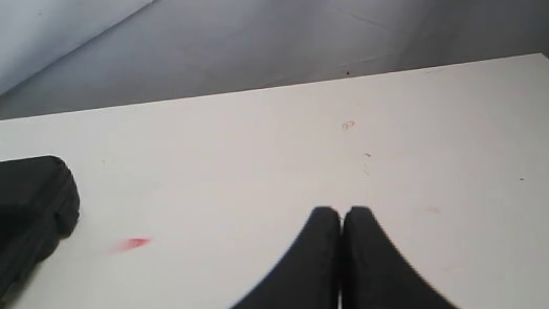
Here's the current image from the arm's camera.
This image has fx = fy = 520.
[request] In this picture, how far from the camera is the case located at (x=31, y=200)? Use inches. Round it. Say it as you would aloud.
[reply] seventeen inches
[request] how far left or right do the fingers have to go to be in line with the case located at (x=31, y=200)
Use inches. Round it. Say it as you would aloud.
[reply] ten inches left
